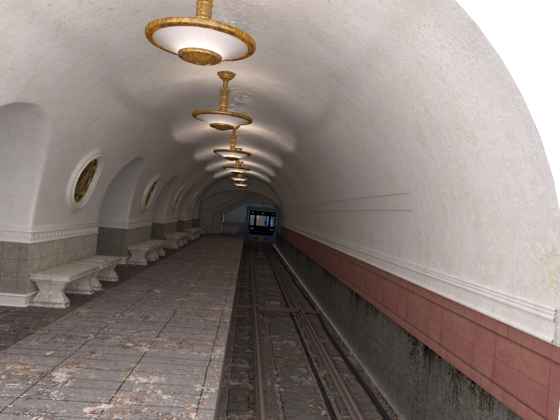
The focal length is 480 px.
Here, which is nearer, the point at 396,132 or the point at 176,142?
the point at 396,132

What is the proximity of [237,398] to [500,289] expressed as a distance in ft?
14.3

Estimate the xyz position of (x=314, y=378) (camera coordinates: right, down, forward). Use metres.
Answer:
(0.62, 3.01, 8.67)

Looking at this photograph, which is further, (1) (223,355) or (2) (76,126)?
(2) (76,126)

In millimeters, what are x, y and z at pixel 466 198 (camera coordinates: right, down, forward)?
(1868, -112, 4851)

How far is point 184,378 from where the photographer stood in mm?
4934

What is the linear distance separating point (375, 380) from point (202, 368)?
4093mm

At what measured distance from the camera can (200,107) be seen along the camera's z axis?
34.6 ft

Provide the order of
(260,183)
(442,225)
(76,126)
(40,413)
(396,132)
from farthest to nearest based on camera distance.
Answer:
(260,183)
(76,126)
(396,132)
(442,225)
(40,413)

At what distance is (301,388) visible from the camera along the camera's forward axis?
8146mm

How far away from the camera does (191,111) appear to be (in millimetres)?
10770

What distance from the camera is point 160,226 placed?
1939 centimetres

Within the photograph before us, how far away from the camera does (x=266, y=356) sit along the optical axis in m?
9.39

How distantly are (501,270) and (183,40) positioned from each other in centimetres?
345

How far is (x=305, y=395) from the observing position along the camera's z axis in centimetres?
784

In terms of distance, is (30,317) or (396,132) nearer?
(396,132)

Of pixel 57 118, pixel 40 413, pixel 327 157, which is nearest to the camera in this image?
pixel 40 413

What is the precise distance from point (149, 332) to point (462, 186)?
4397 mm

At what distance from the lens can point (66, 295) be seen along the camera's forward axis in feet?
27.9

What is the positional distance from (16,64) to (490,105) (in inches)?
184

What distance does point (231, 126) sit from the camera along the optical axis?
8.00 metres

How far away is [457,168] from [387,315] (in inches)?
135

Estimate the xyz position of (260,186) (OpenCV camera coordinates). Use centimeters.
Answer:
(-132, -154, 3219)
